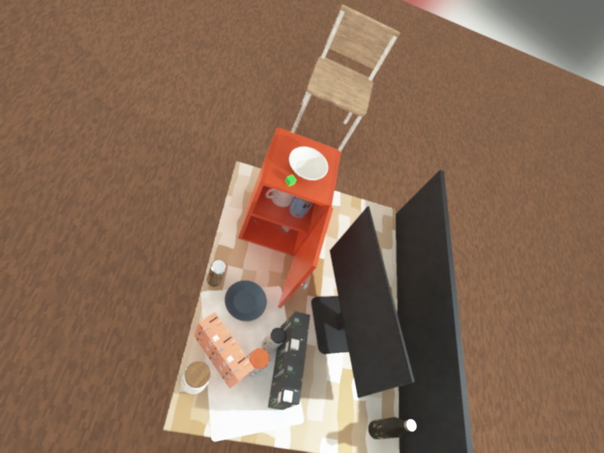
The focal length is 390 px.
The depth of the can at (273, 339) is 1.28 meters.
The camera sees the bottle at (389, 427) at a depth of 1.25 meters.
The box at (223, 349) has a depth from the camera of 1.19 meters.
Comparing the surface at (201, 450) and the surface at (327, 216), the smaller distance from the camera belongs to the surface at (327, 216).
